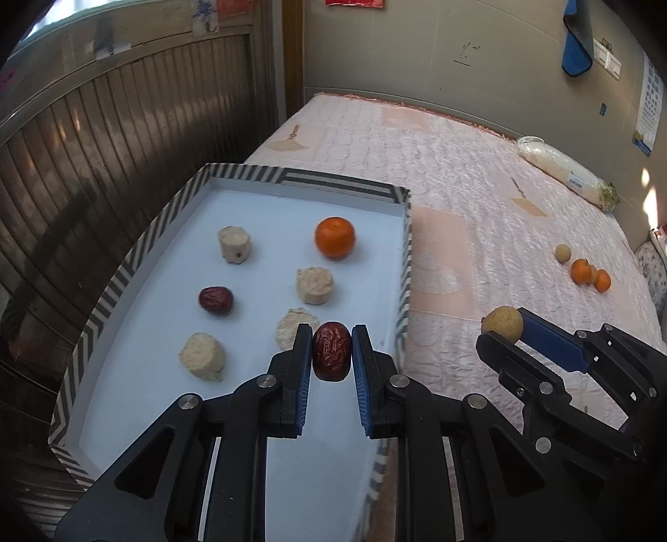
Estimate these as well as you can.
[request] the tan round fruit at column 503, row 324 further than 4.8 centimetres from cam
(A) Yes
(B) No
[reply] A
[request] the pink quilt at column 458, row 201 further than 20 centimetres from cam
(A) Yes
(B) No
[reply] A
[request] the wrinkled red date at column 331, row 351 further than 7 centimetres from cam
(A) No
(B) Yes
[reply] B
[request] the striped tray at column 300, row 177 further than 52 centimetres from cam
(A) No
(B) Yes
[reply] A
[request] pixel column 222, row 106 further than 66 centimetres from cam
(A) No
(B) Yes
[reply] A
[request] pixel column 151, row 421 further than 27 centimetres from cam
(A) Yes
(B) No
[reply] B
